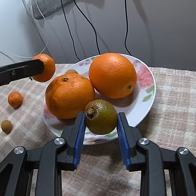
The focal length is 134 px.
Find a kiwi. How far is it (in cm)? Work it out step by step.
Position in the image: (101, 119)
Edge pixels: (85, 117), (117, 117)
Size in pixels = 117 − 85 = 32 px
Real size ≈ 2.7 cm
Depth = focal length × real size / size in pixels = 134 × 2.7 / 32 = 11.3 cm
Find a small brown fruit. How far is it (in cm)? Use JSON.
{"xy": [6, 126], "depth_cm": 21.6}
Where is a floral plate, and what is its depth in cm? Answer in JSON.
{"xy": [151, 84], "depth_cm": 17.6}
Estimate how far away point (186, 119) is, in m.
0.150
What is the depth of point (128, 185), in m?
0.113
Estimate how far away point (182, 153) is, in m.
0.060
